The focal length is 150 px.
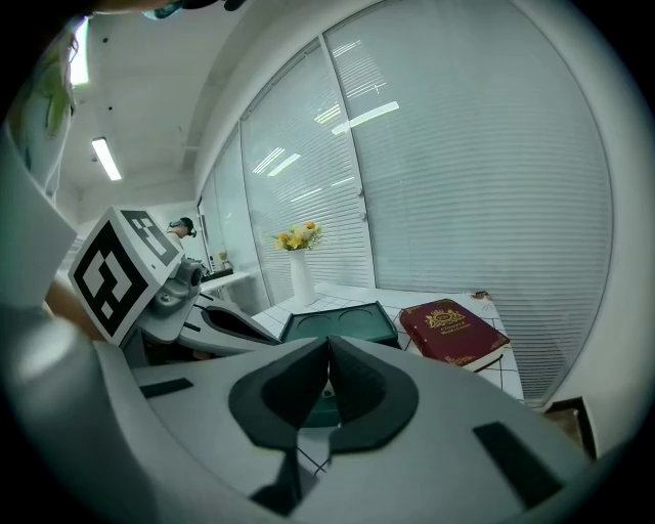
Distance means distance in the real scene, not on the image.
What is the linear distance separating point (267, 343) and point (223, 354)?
0.156 feet

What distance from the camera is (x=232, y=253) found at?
1779 mm

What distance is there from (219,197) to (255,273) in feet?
4.181

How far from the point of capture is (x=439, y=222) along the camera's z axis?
1.606ft

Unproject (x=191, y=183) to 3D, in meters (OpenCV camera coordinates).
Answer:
(-3.303, -1.852, 2.792)

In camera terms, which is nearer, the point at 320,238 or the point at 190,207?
the point at 320,238

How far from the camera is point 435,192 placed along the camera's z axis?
47.3cm

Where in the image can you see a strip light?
(104, 159)

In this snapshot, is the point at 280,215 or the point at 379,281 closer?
the point at 379,281

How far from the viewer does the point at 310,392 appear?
0.079 m

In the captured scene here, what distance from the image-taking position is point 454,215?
1.476 feet

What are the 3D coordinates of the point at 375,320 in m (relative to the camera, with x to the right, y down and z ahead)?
(0.107, 0.140, 0.334)

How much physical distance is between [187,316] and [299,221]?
86.7 cm

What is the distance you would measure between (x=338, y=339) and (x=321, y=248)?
0.757 meters

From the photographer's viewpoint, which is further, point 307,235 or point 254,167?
point 254,167

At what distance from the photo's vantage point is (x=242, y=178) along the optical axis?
1261 mm

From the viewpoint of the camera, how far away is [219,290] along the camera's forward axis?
143.2 centimetres

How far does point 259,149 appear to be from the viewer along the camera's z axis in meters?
1.021
